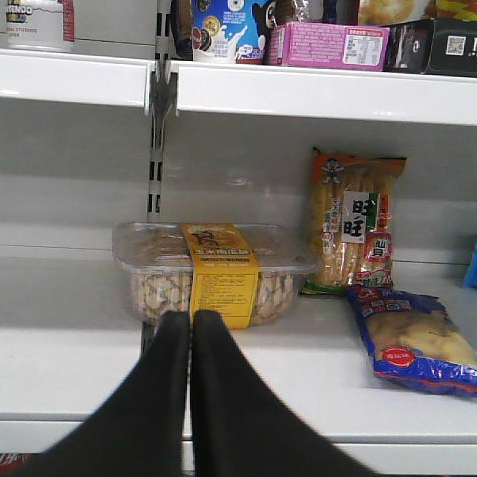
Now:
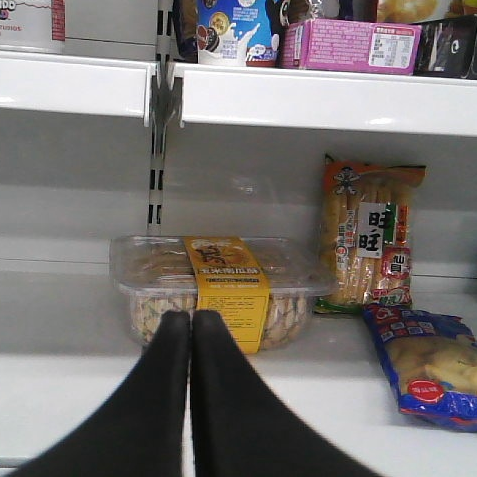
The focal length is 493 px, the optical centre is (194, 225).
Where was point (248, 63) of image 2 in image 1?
[237, 61]
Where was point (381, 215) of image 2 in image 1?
[364, 203]
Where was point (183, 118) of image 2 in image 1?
[178, 107]
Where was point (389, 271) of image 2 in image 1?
[371, 255]
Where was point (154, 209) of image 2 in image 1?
[153, 199]
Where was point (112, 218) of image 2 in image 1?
[114, 207]
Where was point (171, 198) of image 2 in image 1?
[169, 188]
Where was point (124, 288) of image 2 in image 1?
[126, 266]
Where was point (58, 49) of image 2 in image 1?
[68, 49]
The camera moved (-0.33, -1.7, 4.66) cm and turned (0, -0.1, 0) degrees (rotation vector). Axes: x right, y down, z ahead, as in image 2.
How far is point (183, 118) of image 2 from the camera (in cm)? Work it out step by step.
Same point in image 1: (178, 107)
Lens distortion: small
With the camera's turn undone = (178, 107) rotated by (0, 0.1, 0) degrees = (179, 107)
Shift in y = 107 - 118 = -11 px
Pixels from centre = 107 - 225 = -118 px
Depth = (focal length * move down - pixels from centre * move ahead) / shift = (493 * (-1.7) - (-118) * 4.66) / (-11) = (-838.1 - (-549.88)) / (-11) = -288.22 / (-11) = 26.2 cm
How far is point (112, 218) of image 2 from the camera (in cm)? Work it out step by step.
Same point in image 1: (114, 207)
Lens distortion: small
With the camera's turn undone = (114, 207) rotated by (0, 0.1, 0) degrees = (115, 207)
Shift in y = 207 - 218 = -11 px
Pixels from centre = 207 - 225 = -18 px
Depth = (focal length * move down - pixels from centre * move ahead) / shift = (493 * (-1.7) - (-18) * 4.66) / (-11) = (-838.1 - (-83.88)) / (-11) = -754.22 / (-11) = 68.6 cm
